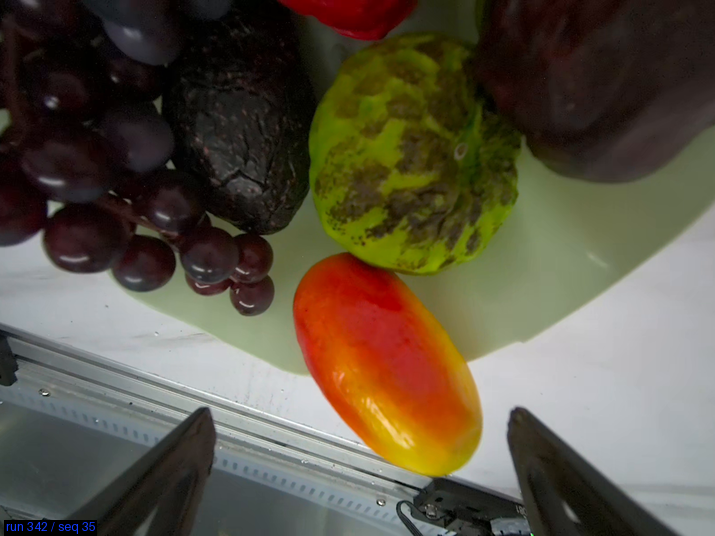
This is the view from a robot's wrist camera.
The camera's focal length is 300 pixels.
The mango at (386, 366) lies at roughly 9 cm from the camera.
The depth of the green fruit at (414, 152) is 8 cm.
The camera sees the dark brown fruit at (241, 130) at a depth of 9 cm.
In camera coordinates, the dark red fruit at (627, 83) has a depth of 5 cm.
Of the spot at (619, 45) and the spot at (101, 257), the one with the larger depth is the spot at (101, 257).
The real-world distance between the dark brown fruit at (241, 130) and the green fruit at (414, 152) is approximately 5 cm.
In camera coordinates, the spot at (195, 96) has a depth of 9 cm.
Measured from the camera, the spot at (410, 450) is 9 cm away.
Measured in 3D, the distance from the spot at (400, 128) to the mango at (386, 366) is 6 cm.
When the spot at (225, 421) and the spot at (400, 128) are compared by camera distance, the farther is the spot at (225, 421).
